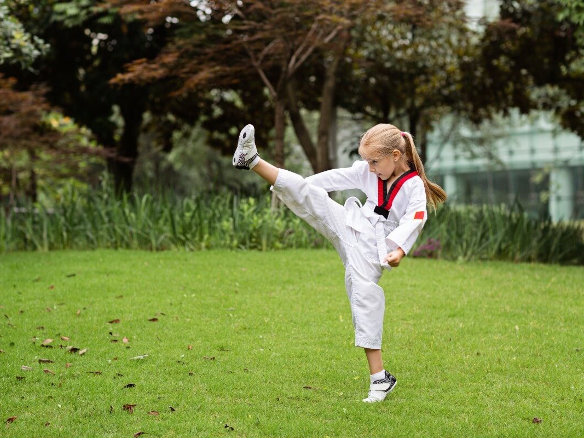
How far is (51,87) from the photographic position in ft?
40.0

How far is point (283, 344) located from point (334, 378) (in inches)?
30.2

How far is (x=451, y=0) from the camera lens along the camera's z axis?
10.7 metres

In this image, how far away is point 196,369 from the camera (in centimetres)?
440

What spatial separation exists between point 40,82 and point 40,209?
163 inches

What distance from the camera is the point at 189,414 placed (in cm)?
363

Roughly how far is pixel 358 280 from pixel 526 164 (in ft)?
97.3

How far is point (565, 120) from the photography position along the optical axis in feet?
44.6

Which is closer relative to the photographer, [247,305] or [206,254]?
[247,305]

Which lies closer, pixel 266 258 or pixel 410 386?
pixel 410 386

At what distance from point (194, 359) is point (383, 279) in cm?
314

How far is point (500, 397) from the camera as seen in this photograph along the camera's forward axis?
3954 millimetres

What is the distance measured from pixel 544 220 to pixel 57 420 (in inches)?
299

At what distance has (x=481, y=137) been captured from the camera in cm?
2501

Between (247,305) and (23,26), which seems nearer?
(247,305)

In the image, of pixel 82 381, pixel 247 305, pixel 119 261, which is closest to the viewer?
pixel 82 381

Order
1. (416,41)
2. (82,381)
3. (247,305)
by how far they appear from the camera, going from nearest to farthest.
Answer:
1. (82,381)
2. (247,305)
3. (416,41)

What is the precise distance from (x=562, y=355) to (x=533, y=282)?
8.76 feet

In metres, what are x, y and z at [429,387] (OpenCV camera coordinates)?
(0.85, 1.05, 4.14)

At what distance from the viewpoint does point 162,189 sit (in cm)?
990

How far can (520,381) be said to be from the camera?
4261 mm

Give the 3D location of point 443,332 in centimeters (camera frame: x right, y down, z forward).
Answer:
(122, 91, 537)

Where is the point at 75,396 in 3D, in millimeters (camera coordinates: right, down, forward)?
(-1262, 1034, 3842)
